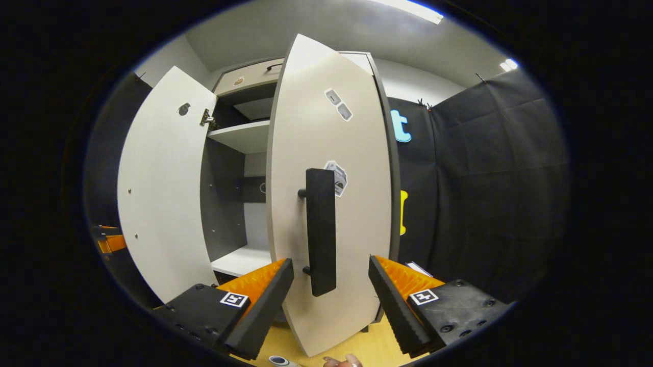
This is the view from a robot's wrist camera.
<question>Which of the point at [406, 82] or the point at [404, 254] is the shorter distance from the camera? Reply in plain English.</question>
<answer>It's the point at [404, 254].</answer>
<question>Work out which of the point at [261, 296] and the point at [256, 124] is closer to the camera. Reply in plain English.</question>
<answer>Going with the point at [261, 296].</answer>
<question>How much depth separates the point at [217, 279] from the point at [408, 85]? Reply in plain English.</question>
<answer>The point at [408, 85] is 28in farther back.</answer>
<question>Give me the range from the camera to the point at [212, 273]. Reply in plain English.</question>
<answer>12in.</answer>
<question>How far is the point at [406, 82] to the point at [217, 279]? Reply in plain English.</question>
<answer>Somewhere around 74in.</answer>
